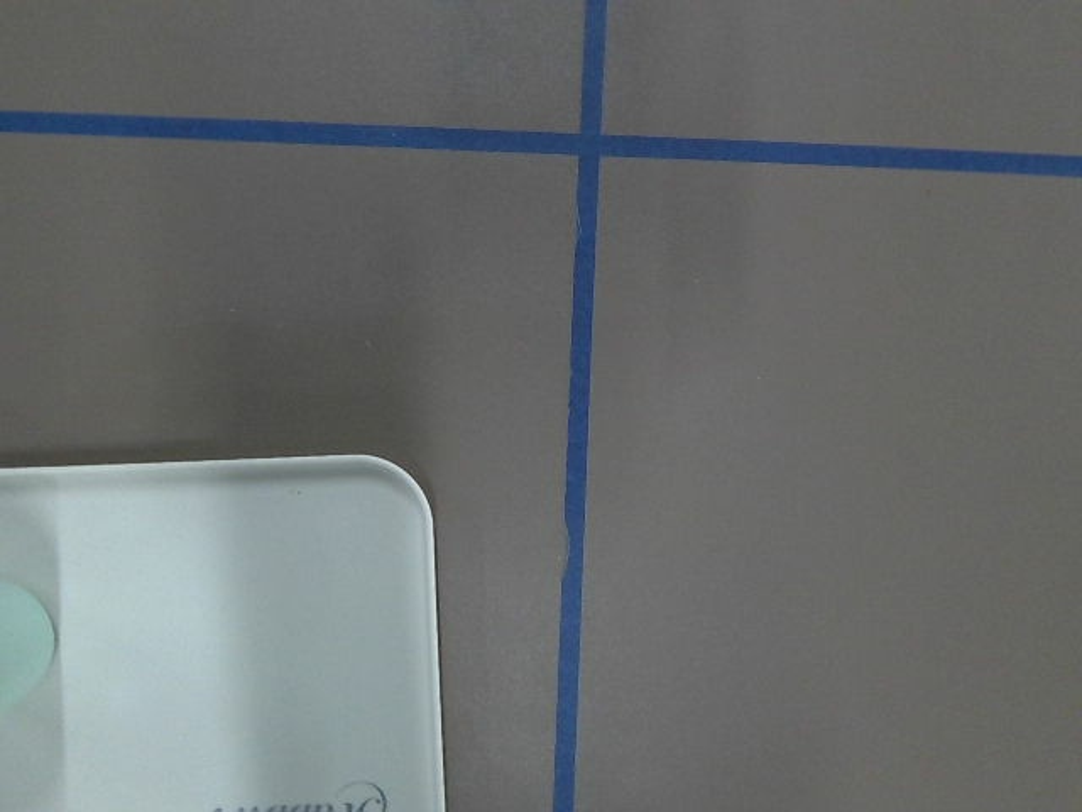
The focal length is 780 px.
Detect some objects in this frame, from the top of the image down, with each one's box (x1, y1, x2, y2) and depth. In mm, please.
white plastic tray: [0, 457, 445, 812], 379 mm
light green round object: [0, 580, 56, 714], 375 mm

